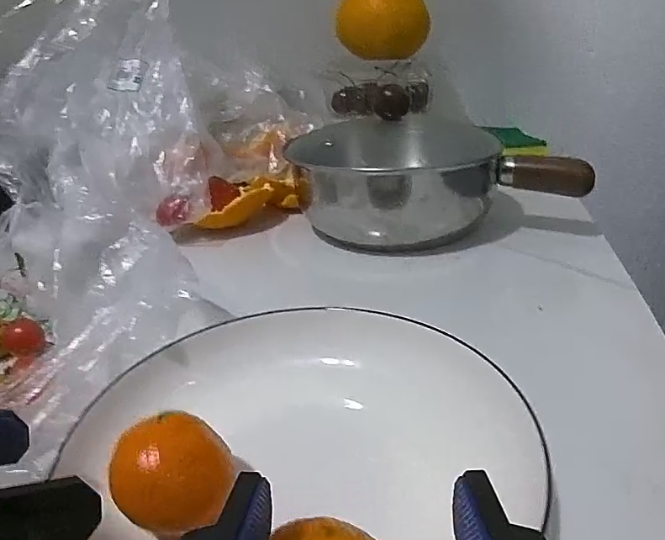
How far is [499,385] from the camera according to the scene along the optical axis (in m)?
0.18

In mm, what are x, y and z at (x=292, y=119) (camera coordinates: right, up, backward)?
(-41, 151, -504)

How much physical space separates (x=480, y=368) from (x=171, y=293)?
5.50 inches

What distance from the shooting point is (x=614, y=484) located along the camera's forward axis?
170mm

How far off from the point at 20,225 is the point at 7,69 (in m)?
0.15

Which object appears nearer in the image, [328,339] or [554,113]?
[328,339]

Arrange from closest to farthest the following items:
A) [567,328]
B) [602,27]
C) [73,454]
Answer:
[73,454]
[567,328]
[602,27]

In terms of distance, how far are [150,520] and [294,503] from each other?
55 mm

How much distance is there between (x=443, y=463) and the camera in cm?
18.1

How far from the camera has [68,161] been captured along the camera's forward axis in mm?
403

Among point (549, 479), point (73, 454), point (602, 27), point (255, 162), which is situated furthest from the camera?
point (602, 27)

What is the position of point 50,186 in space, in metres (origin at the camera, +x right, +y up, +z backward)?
(-0.249, 0.082, -0.408)

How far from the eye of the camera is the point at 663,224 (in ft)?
2.02

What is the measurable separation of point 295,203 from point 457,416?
29.2 centimetres

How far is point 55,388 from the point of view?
0.20 meters

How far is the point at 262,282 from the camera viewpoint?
1.129 ft

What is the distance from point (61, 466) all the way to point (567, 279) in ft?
1.00

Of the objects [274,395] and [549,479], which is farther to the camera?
[274,395]

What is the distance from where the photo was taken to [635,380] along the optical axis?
222 millimetres

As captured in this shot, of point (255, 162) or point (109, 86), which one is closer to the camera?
point (109, 86)

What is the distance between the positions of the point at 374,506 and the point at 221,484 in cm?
5.5

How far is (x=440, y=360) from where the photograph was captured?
0.694 ft

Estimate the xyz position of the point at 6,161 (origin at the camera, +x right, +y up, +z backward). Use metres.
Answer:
(-0.346, 0.128, -0.467)
